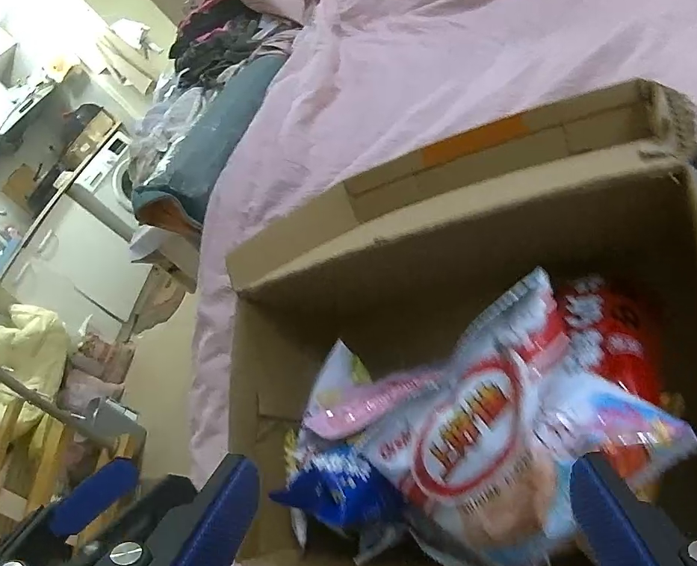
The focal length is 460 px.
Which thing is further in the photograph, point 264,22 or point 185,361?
point 185,361

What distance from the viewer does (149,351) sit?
6.723ft

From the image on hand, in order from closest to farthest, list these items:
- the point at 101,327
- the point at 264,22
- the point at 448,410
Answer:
the point at 448,410 < the point at 264,22 < the point at 101,327

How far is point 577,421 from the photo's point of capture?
0.476 feet

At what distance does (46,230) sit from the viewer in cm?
214.0

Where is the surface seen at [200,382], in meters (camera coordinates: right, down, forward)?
(-0.165, 0.105, 0.479)

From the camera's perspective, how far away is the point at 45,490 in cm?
124.4

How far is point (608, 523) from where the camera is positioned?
7.4 cm

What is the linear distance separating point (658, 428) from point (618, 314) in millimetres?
79

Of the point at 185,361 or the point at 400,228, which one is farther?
the point at 185,361

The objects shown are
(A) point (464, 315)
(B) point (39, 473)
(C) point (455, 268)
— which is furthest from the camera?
(B) point (39, 473)

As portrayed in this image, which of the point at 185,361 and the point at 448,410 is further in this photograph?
the point at 185,361

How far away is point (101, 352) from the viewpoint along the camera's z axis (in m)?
2.061

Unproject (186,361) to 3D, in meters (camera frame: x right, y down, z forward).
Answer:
(-0.647, 0.291, 1.721)

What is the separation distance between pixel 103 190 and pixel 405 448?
2.789 metres

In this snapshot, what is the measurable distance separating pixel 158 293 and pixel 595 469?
2.621m

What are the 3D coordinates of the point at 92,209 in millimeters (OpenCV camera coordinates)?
(-1510, -463, 2377)

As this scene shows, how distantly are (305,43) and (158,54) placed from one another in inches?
101.51

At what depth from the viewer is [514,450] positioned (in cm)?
14.6

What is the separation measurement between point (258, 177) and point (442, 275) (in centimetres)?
36.6

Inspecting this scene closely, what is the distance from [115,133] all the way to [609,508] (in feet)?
10.356

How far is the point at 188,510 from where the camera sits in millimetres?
85

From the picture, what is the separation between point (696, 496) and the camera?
0.532 ft
